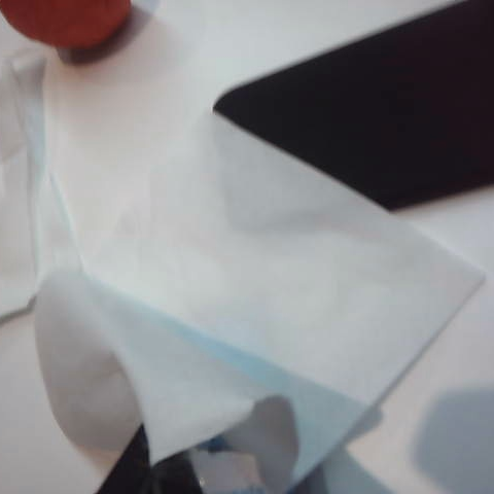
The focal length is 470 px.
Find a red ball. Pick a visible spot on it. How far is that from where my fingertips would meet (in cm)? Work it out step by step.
Where the fingertips would meet: pixel (161, 427), depth ≈ 9.6 cm
Red ball: pixel (59, 23), depth ≈ 25.0 cm
Forward = object depth − fingertip depth = 25.0 − 9.6 = 15.4 cm
Right of the fingertips ≈ -6.9 cm
Down from the fingertips ≈ -15.5 cm
Total distance = √(forward² + right² + down²) = √(15.4² + (-6.9)² + (-15.5)²) = 22.9 cm
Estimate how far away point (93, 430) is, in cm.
16.9
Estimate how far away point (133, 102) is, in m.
0.25
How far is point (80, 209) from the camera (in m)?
0.24
